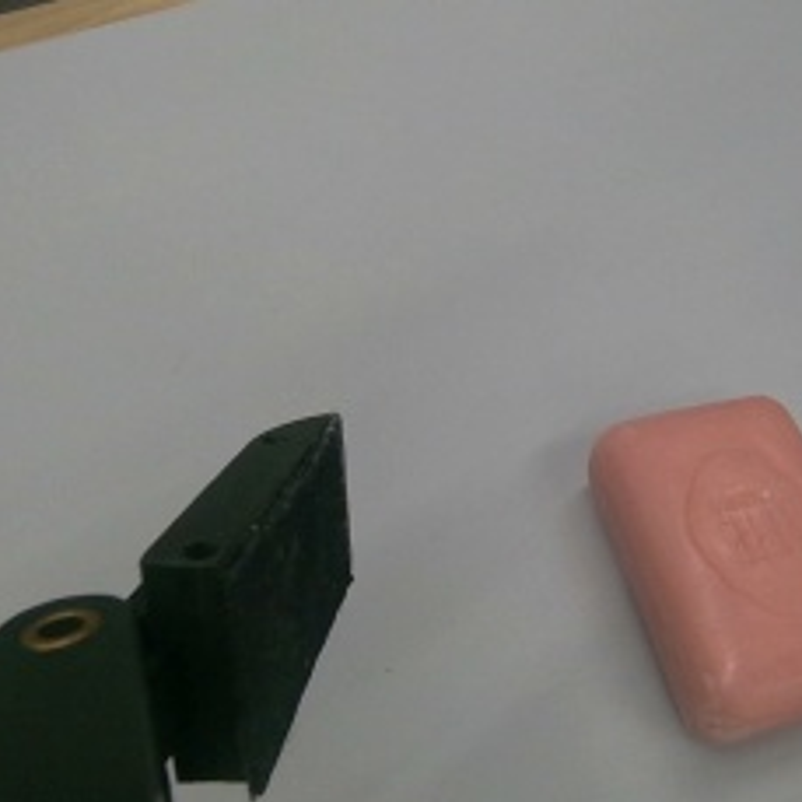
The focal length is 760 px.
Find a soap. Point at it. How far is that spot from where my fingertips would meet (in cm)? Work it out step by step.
Where the fingertips would meet: pixel (576, 471), depth ≈ 11.4 cm
Soap: pixel (740, 558), depth ≈ 16.8 cm
Ahead = object depth - fingertip depth = 16.8 - 11.4 = 5.4 cm
Right of the fingertips ≈ 4.1 cm
Down from the fingertips ≈ 2.3 cm
Distance = √(ahead² + right² + down²) = √(5.4² + 4.1² + 2.3²) = 7.2 cm
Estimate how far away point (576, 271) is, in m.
0.258
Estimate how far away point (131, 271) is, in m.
0.246
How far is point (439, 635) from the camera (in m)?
0.183
